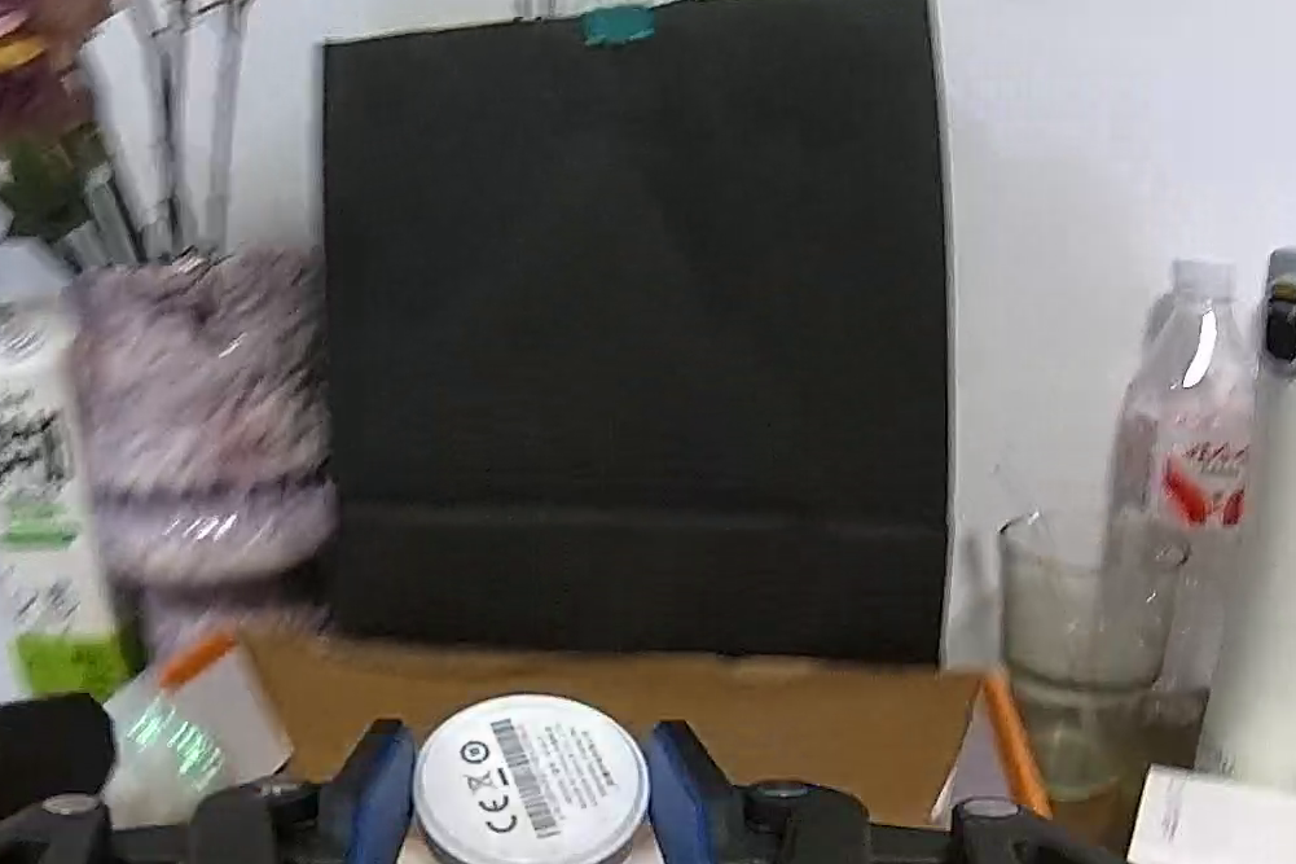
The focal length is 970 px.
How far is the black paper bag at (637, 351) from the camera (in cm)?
38.7
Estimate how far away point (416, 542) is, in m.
0.404
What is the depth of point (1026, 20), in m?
0.374
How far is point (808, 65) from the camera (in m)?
0.312
